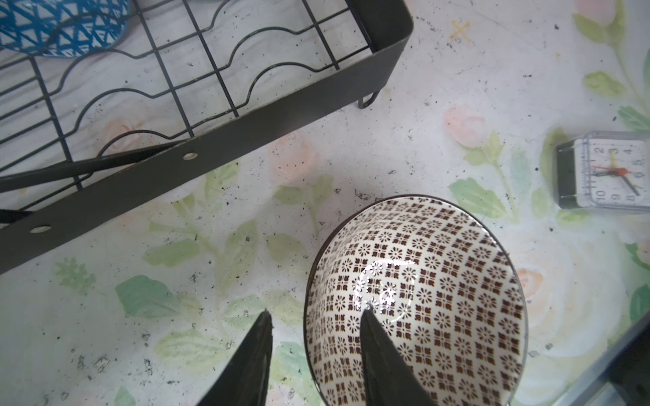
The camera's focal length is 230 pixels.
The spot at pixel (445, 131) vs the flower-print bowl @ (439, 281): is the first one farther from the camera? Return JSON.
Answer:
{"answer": true}
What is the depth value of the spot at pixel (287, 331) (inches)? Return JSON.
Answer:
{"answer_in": 7.3}
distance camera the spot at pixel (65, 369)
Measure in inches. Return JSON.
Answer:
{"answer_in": 7.0}
